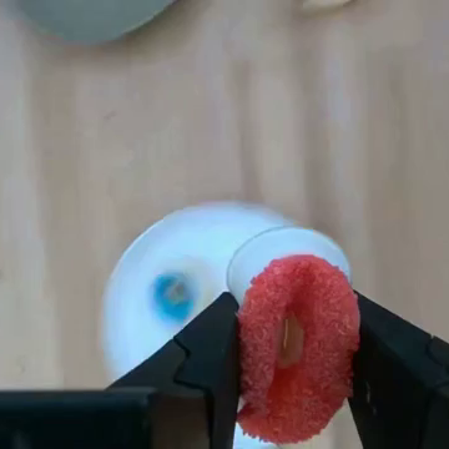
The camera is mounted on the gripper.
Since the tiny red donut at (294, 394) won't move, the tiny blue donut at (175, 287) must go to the right in the image to meet it.
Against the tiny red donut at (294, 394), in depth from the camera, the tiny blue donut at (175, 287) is farther.
